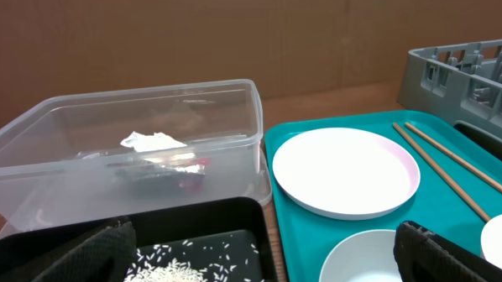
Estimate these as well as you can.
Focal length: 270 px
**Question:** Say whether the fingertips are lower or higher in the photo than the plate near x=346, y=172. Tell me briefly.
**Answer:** The fingertips are lower in the photo.

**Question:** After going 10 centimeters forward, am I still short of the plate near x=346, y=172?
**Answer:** Yes.

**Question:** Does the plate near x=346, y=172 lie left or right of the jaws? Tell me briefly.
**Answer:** Right!

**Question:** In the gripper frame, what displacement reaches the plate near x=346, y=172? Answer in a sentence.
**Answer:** It's 10.9 centimeters to the right, 13.7 centimeters down and 24.1 centimeters forward in the gripper's frame.

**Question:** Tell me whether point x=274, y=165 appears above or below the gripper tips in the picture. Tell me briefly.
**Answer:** Point x=274, y=165 appears above the gripper tips in the picture.

